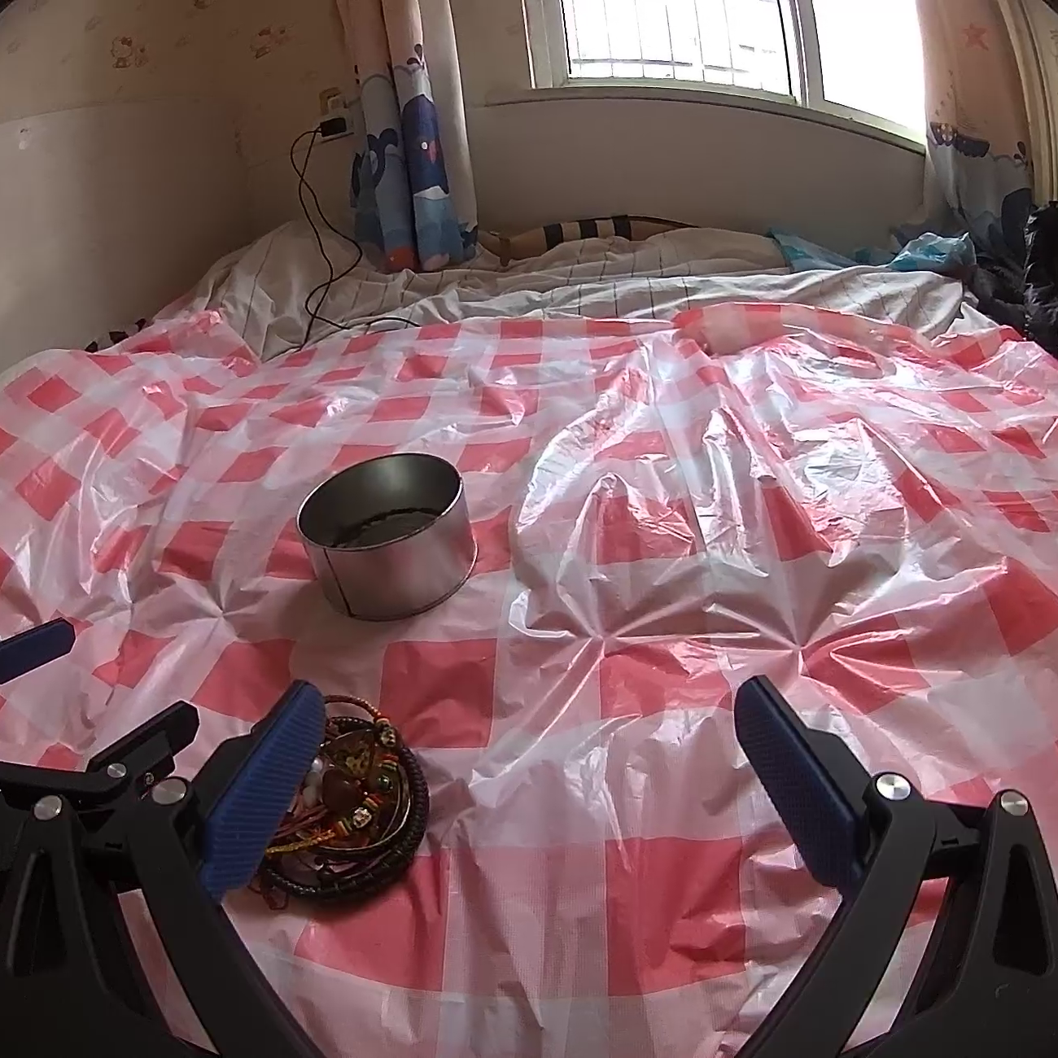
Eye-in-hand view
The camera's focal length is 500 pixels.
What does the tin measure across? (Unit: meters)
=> 0.092
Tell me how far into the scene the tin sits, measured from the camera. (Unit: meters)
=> 0.240
